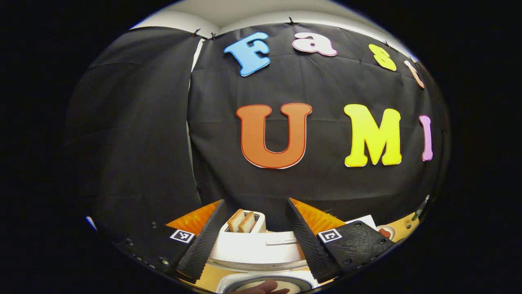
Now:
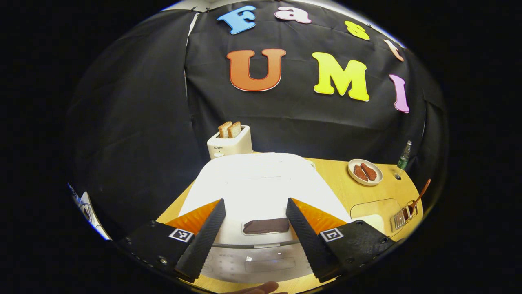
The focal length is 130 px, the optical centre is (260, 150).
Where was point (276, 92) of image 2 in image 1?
[298, 169]
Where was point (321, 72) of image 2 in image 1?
[354, 137]
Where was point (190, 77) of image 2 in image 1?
[194, 138]
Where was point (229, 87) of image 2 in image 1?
[241, 160]
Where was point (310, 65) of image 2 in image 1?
[342, 126]
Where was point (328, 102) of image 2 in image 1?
[357, 175]
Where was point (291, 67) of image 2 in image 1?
[318, 132]
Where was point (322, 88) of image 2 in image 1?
[354, 160]
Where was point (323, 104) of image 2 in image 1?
[352, 178]
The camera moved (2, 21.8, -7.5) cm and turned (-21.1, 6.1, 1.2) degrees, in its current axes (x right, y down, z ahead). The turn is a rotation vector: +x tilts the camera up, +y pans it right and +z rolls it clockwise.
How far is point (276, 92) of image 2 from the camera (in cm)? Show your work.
Same point in image 1: (298, 169)
Lens distortion: too large to triangulate
Depth by eye ≈ 57.9 cm
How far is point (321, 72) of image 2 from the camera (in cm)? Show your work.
Same point in image 1: (354, 137)
Lens distortion: too large to triangulate
Depth by eye ≈ 48.1 cm
